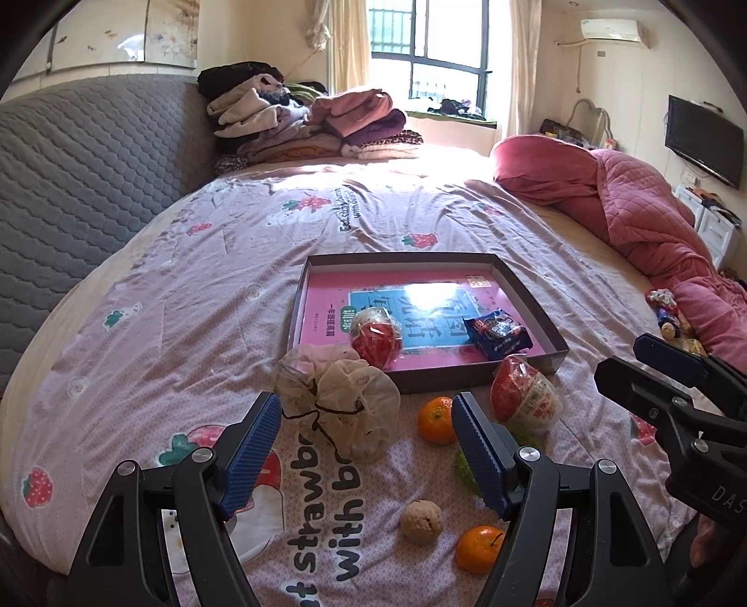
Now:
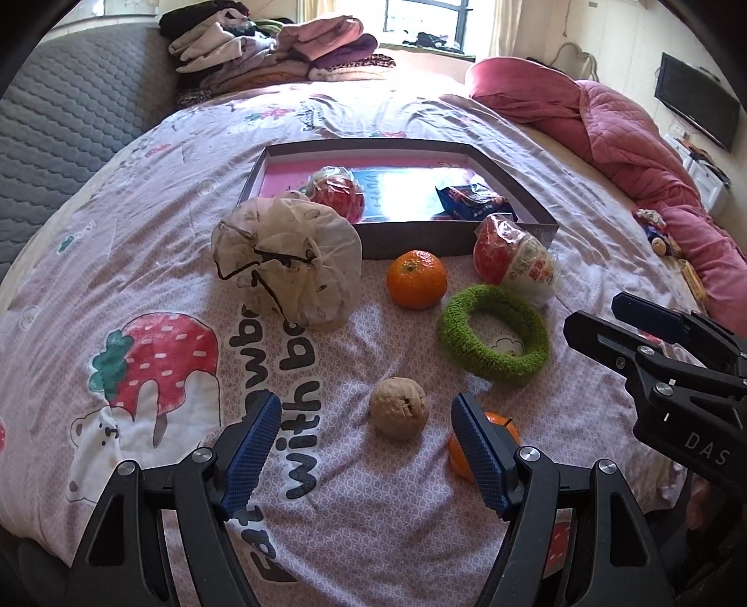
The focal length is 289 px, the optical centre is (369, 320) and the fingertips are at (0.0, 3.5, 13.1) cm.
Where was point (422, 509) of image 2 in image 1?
[433, 589]
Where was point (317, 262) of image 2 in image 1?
[365, 414]
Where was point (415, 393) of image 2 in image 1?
[434, 514]
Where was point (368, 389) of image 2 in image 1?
[399, 505]
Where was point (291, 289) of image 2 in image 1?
[344, 436]
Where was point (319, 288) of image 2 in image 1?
[366, 434]
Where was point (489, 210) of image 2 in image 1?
[508, 343]
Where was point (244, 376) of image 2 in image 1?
[303, 492]
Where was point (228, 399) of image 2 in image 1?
[290, 508]
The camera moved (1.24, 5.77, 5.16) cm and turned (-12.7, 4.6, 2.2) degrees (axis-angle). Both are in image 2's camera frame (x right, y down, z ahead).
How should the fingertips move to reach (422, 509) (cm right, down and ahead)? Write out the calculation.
In image 1: (433, 589)
Lens distortion: too large to triangulate
Depth ≈ 12.0 cm
Right of the camera ≈ 2.7 cm
Down from the camera ≈ 9.5 cm
From the fingertips = (right, down, depth) - fingertips = (2.7, 9.5, 12.0) - (0.0, 3.5, 13.1) = (2.7, 6.0, -1.1) cm
Between the fingers? no
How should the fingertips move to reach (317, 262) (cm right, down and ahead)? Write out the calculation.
In image 1: (365, 414)
Lens distortion: too large to triangulate
Depth ≈ 16.4 cm
Right of the camera = (x - centre x) · depth / focal length = (317 - 369) · 16.4 / 289 = -3.0 cm
Down from the camera = (y - centre y) · depth / focal length = (262 - 320) · 16.4 / 289 = -3.3 cm
From the fingertips = (right, down, depth) - fingertips = (-3.0, -3.3, 16.4) - (0.0, 3.5, 13.1) = (-3.0, -6.8, 3.3) cm
Between the fingers? no
